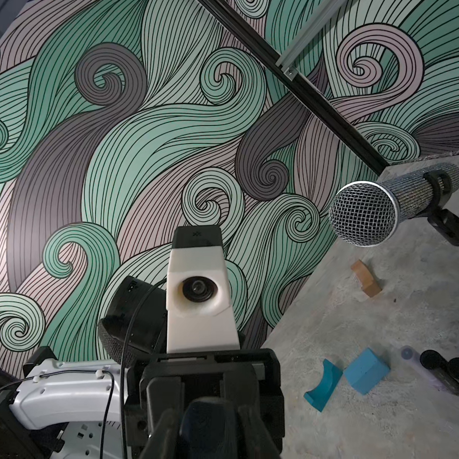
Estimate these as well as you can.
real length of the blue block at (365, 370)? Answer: 55 mm
